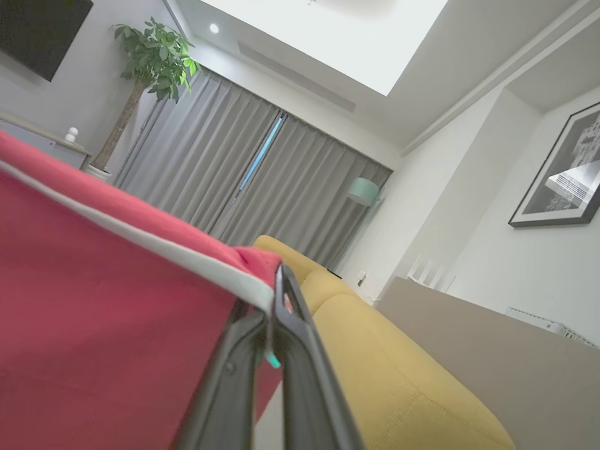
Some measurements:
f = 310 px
pixel [295, 195] z-depth	12.4ft
line length pixel [275, 177] to pixel [302, 270]	4.7ft
farther from lens, pixel [265, 217] or pixel [302, 270]	pixel [265, 217]
pixel [89, 154] z-depth	8.7ft
pixel [275, 177] distance to camera	12.4ft
farther target (pixel [586, 245], pixel [561, 87])	pixel [561, 87]
Euclidean distance pixel [265, 217] to pixel [561, 87]	9.0ft
